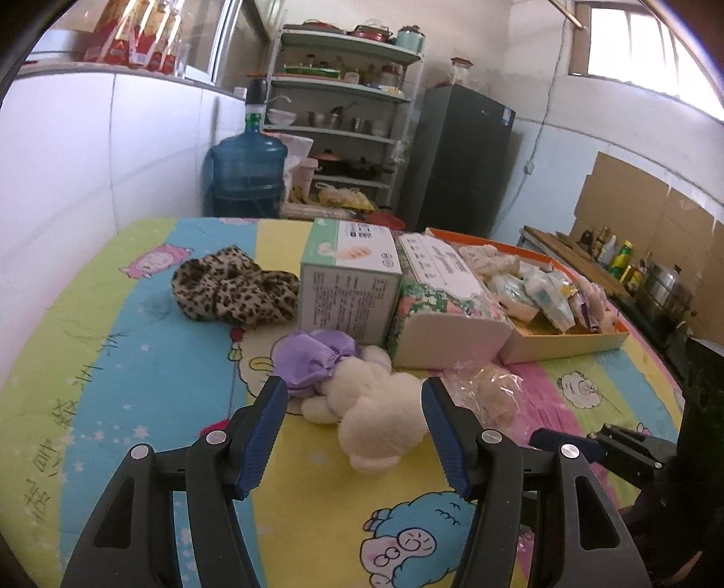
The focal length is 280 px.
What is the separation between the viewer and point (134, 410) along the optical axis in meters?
0.124

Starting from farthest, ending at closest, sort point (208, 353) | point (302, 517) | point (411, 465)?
point (208, 353), point (411, 465), point (302, 517)

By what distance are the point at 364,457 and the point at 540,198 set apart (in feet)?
7.027

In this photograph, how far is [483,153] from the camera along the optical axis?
1.645 meters

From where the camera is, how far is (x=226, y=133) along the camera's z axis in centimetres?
86.8

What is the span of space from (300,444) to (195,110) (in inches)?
32.38

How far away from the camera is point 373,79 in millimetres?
1599

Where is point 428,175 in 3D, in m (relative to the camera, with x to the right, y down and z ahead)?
(0.497, -0.928, 1.732)

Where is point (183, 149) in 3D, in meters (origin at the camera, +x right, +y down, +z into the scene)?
(-0.441, -0.406, 0.523)

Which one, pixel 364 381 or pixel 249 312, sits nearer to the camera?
pixel 364 381

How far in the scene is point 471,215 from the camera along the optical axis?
1.981 m

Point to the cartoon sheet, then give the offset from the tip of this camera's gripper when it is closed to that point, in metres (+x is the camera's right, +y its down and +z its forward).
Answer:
(136, 362), offset (-0.158, 0.003, 0.022)

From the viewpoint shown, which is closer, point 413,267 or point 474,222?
point 413,267

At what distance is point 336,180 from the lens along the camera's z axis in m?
1.841

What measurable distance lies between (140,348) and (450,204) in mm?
2084

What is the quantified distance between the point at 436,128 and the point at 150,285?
2000 mm

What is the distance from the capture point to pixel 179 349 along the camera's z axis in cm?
17.3

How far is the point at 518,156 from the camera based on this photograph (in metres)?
1.697
